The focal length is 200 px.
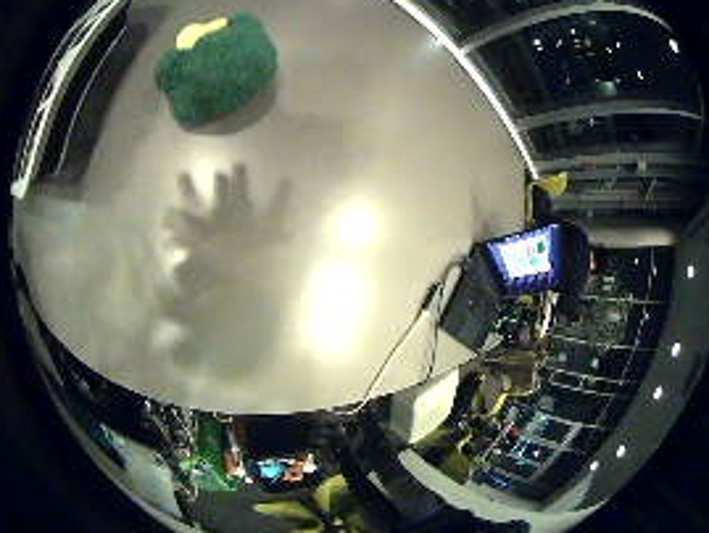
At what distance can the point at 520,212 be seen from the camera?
737 mm

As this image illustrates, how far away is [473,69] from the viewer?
98.1 centimetres

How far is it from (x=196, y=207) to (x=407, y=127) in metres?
0.38

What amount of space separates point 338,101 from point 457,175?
0.34 metres

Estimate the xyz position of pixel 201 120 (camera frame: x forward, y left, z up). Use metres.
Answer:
(0.145, 0.175, 0.149)

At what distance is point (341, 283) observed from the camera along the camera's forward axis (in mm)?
307

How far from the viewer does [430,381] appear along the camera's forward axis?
1.24 meters

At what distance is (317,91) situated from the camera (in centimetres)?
22.3

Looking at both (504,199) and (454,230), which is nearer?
(454,230)

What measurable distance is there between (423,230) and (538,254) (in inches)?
15.12

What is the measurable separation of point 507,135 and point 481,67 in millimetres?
1582

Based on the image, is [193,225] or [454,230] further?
[454,230]

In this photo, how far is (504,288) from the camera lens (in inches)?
24.59

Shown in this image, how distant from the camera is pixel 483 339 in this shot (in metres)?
0.62

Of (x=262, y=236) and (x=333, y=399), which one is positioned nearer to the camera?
(x=262, y=236)

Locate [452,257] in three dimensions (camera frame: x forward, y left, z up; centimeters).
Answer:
(45.2, -23.8, 1.7)

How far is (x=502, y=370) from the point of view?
113.8cm
